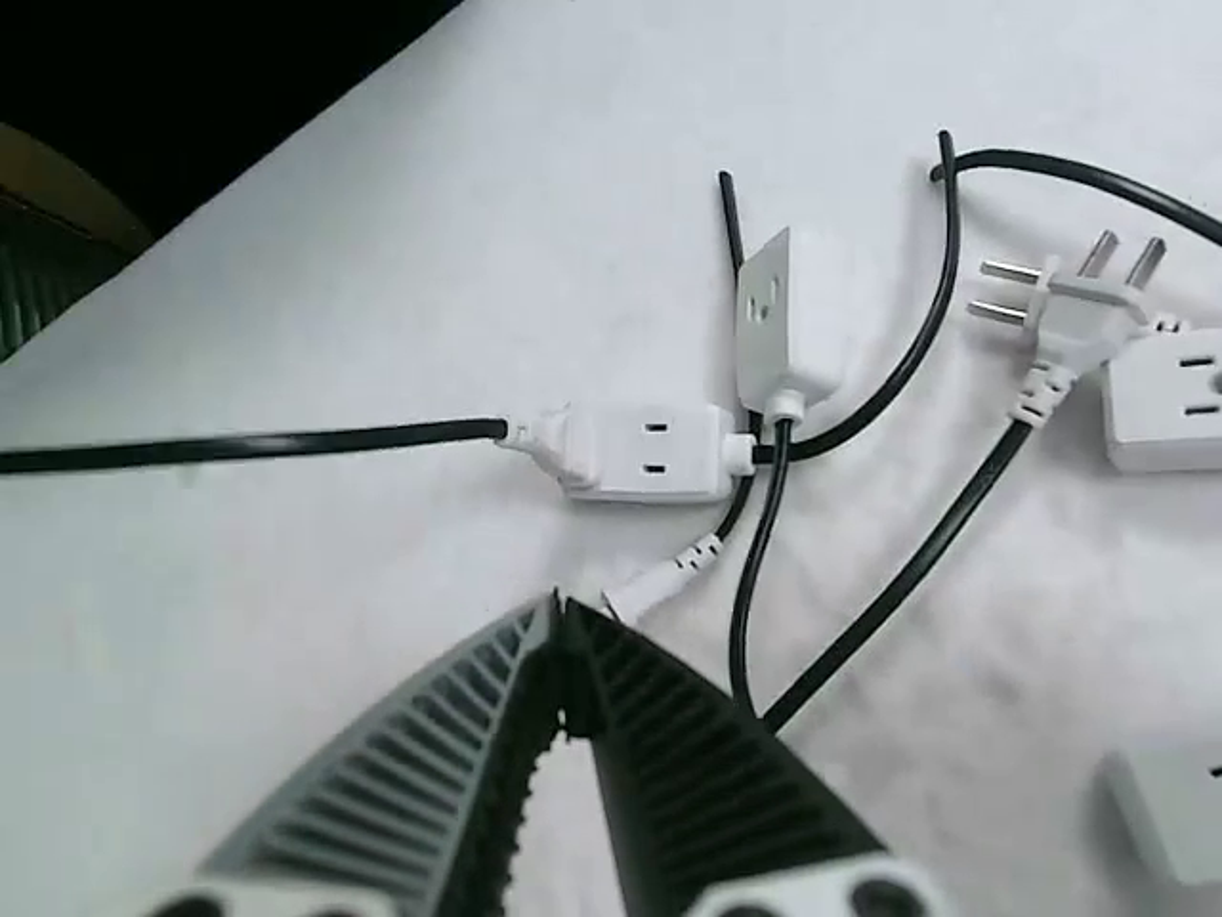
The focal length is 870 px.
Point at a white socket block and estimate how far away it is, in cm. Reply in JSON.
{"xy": [1169, 392], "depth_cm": 19.4}
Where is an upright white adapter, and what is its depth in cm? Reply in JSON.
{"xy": [774, 321], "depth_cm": 22.5}
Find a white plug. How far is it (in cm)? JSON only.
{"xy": [1074, 308], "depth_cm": 19.8}
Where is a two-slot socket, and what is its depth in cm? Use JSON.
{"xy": [640, 449], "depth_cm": 22.6}
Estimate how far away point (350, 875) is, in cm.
8.1
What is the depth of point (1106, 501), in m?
0.206
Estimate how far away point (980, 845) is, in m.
0.197
